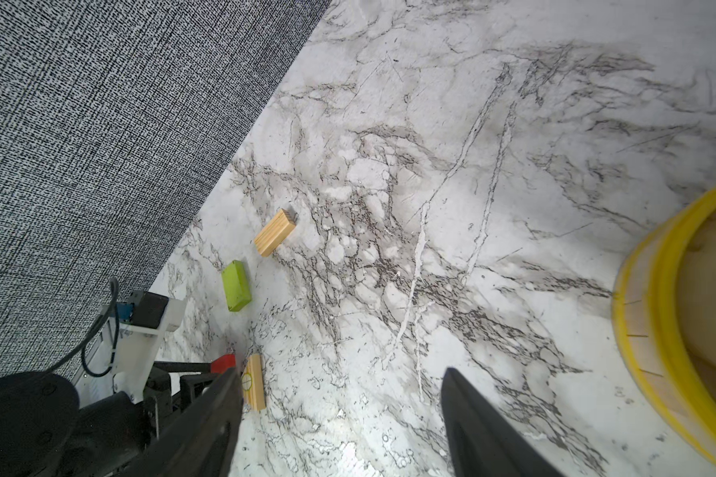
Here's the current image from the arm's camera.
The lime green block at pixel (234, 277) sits 31.3 centimeters from the gripper's fingertips.
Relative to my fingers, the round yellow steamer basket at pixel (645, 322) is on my right.
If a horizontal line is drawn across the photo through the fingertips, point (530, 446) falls below it.
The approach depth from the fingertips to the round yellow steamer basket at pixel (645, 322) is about 4.1 centimeters.
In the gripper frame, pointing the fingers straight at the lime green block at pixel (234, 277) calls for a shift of 14.5 centimeters to the left and 13.3 centimeters down.
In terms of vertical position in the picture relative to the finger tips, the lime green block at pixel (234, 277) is further up.
